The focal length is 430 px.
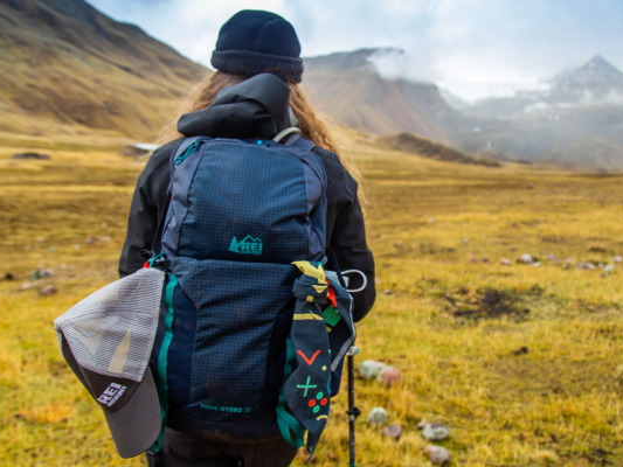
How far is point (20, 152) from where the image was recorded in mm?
56278

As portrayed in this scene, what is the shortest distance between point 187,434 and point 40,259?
13683mm

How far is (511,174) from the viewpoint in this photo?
69.5 meters

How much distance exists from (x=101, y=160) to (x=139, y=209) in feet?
194

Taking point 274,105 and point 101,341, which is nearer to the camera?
point 101,341

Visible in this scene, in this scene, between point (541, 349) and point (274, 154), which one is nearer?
point (274, 154)

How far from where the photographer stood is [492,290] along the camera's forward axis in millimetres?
8791

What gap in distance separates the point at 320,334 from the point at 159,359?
64 cm

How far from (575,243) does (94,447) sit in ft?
43.7

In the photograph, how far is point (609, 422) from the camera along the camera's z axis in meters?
4.17

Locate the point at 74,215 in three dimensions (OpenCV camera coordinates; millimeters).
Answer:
(-10795, -830, 20507)

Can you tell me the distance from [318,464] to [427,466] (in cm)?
97

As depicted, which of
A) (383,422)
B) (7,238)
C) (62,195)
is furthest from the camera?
(62,195)

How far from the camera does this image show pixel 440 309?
7965 millimetres

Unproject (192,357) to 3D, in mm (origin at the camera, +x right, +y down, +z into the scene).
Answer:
(-457, 481, 1707)

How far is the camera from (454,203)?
27.5 metres

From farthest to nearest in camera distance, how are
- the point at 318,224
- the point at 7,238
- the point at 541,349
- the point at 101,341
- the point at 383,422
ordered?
the point at 7,238 → the point at 541,349 → the point at 383,422 → the point at 318,224 → the point at 101,341

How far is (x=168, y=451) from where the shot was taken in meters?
2.01

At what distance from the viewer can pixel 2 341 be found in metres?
6.92

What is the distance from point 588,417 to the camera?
4.23 meters

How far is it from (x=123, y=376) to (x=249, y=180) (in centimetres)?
86

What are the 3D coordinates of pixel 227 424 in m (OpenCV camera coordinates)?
(-0.32, 0.74, 1.71)

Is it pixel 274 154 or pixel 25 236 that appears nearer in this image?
pixel 274 154
